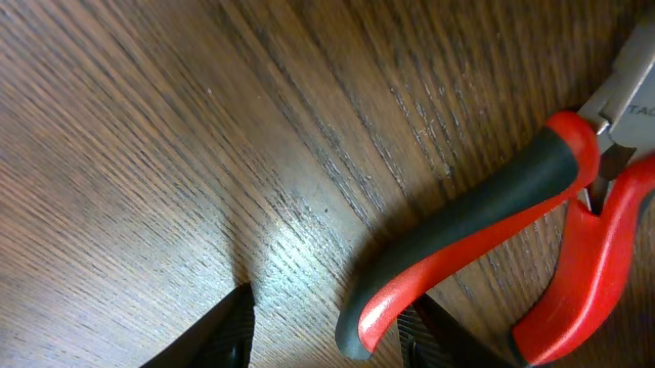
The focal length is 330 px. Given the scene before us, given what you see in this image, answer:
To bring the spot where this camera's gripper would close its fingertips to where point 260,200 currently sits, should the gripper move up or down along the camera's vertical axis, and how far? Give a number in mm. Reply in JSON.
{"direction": "up", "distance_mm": 30}

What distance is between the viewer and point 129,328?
0.109 metres

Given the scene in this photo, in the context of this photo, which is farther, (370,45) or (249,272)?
(249,272)

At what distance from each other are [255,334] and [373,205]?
6.6 cm

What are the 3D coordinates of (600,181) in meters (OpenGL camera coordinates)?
(0.056, 0.001, -0.068)

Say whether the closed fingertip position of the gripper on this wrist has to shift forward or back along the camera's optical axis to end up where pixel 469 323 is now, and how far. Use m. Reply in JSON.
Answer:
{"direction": "forward", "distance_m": 0.018}

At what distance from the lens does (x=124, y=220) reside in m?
0.082

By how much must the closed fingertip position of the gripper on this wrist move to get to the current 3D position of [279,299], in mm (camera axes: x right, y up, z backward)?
(-14, -1, -7)

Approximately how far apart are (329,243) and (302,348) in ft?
0.175

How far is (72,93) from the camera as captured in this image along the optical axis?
6.3cm

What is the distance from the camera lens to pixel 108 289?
9.7 cm

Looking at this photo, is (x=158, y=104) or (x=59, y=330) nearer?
(x=158, y=104)

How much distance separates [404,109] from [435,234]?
0.030m

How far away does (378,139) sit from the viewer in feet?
0.235

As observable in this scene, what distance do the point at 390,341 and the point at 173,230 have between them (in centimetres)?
8.3

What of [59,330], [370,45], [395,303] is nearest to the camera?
[370,45]

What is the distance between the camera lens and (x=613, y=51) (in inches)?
2.45

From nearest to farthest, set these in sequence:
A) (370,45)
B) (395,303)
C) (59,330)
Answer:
(370,45), (395,303), (59,330)

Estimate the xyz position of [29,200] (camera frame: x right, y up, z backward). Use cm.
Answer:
(-7.1, -0.4, -7.8)

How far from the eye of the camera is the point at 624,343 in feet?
0.398

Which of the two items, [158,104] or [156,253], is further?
[156,253]

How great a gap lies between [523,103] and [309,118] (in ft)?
0.145

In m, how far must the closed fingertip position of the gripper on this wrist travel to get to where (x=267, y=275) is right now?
0.018

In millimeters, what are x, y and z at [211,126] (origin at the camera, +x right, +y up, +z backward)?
(-24, 12, -68)

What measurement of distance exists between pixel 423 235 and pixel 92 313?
0.104 metres

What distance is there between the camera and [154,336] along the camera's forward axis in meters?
0.112

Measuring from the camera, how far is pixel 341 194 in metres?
0.080
